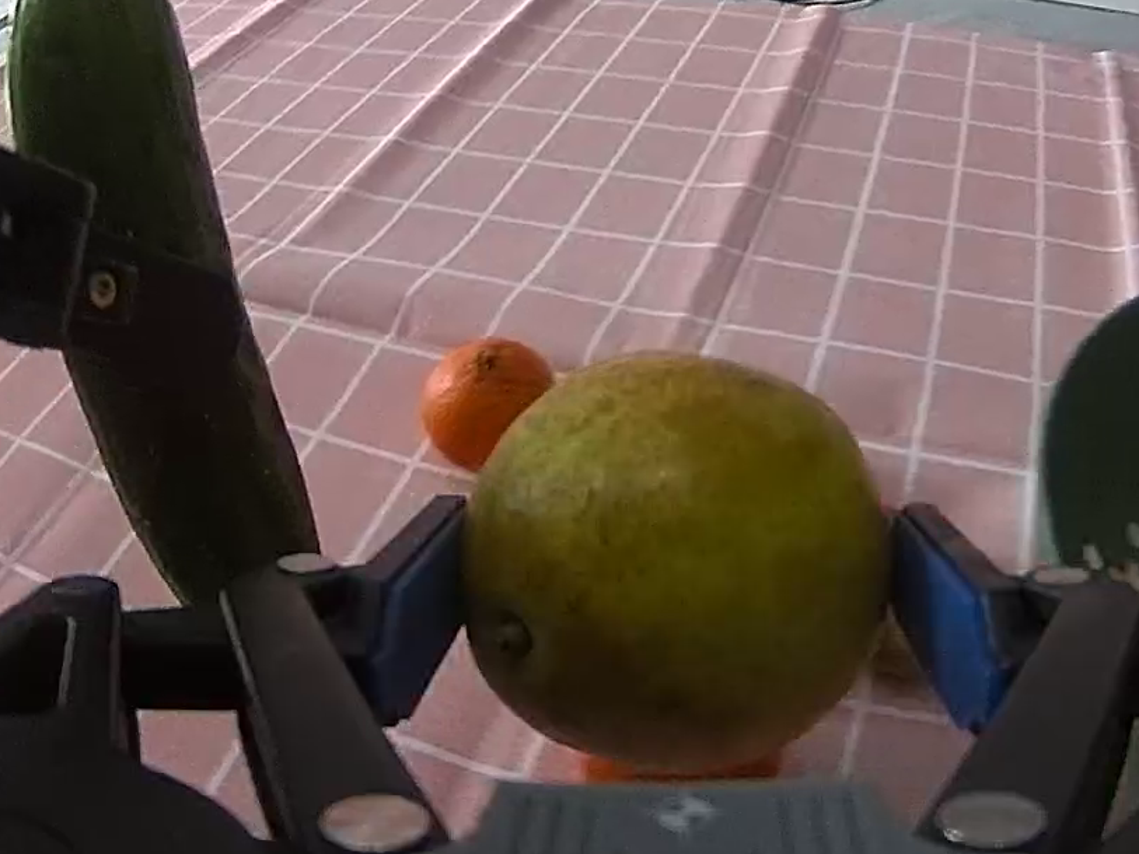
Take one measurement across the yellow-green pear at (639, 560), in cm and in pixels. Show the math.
Physical size ≈ 5.1 cm
Endpoints: (461, 560), (890, 560)
Size in the image = 890 - 461 = 429 px
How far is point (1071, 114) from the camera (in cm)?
50.9
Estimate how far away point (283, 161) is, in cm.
48.1
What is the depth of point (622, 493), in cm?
11.2
